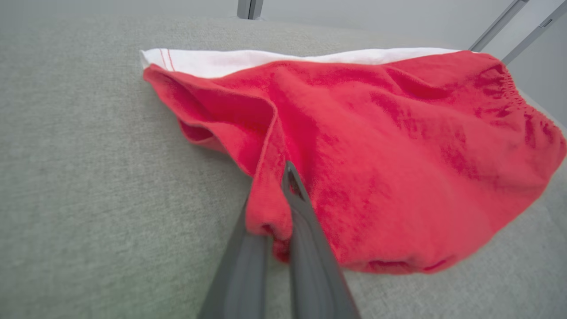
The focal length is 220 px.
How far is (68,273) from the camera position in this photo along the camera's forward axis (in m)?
0.076

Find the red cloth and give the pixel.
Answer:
(376, 151)

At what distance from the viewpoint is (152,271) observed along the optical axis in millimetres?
83

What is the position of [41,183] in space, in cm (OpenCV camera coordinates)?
(-10.5, 1.3, 9.0)

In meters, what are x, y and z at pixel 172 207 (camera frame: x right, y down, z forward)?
(-0.050, 0.025, 0.098)

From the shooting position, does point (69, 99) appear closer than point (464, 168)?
Yes

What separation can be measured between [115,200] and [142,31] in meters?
0.153

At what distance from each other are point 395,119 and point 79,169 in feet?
0.623

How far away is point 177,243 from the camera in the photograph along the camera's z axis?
0.090m

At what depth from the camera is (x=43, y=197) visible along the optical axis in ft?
0.286

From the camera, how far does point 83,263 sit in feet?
0.257

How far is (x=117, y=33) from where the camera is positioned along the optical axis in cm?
16.7

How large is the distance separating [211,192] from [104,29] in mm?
171

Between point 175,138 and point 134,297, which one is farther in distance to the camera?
point 175,138

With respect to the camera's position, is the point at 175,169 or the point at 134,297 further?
the point at 175,169

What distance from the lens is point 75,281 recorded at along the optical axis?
0.245 ft

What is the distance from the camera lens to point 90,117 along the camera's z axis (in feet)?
0.377
